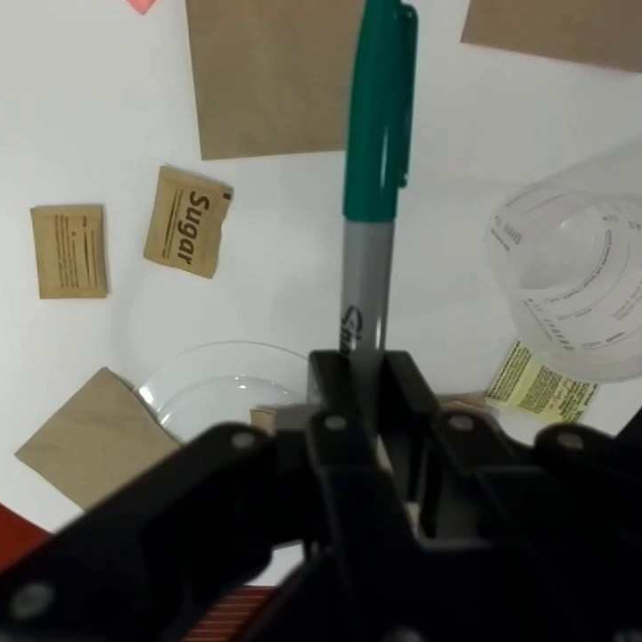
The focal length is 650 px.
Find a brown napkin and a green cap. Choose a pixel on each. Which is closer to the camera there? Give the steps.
Brown napkin: pixel (102, 440), depth: about 48.3 cm
Green cap: pixel (382, 68), depth: about 14.1 cm
Comparison: 14.1 < 48.3
Answer: green cap
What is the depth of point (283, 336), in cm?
44.3
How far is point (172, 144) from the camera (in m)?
0.404
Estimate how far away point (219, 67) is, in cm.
38.3
